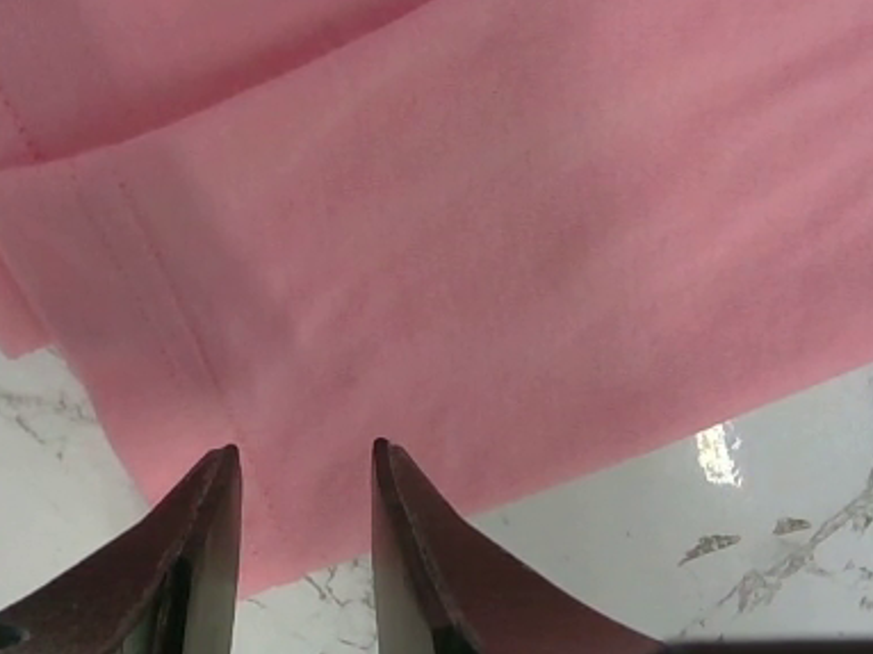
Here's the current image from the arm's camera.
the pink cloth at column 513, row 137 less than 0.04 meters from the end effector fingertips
No
